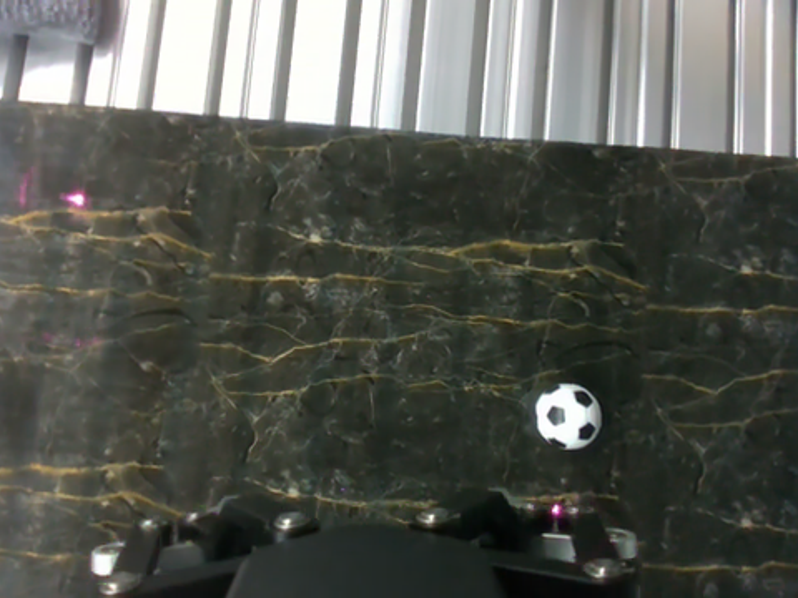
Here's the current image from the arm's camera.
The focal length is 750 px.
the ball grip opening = 1.3 in.
